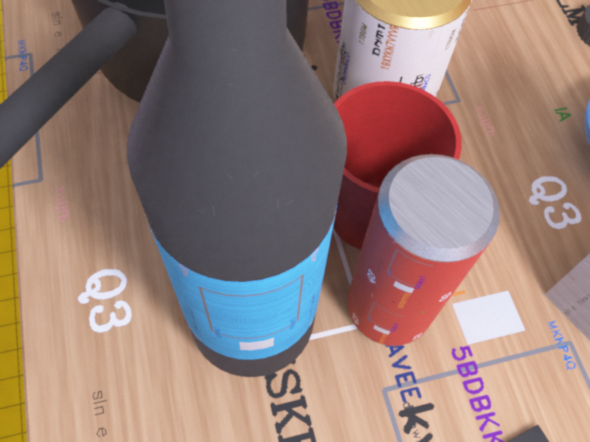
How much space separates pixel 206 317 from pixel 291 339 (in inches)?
2.41

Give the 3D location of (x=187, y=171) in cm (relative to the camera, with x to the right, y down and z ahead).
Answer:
(-3.2, -1.5, 18.7)

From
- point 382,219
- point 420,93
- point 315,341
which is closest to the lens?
point 382,219

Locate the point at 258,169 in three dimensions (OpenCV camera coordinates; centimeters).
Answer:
(-1.1, -1.5, 18.5)

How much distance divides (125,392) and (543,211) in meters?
0.292

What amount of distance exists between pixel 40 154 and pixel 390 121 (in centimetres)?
23.9

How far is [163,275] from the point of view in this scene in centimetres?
39.3

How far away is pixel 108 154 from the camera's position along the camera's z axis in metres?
0.433

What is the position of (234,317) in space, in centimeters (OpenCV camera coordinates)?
(-2.6, 4.1, 26.9)

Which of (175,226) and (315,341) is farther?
(315,341)

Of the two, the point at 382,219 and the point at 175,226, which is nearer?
the point at 175,226

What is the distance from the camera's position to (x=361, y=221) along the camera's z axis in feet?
1.187

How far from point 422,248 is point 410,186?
2.9 centimetres

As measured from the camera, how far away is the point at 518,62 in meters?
0.483

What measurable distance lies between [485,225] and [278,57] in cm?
13.7

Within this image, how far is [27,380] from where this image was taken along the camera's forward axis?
1.184ft

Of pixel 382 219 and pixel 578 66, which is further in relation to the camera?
pixel 578 66

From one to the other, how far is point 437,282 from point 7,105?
0.740ft

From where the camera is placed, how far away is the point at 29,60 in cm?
46.8

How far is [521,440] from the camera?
35.0cm

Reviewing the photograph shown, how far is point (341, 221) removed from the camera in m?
0.382

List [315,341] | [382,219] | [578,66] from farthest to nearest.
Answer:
[578,66] > [315,341] > [382,219]

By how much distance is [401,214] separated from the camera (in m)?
0.266
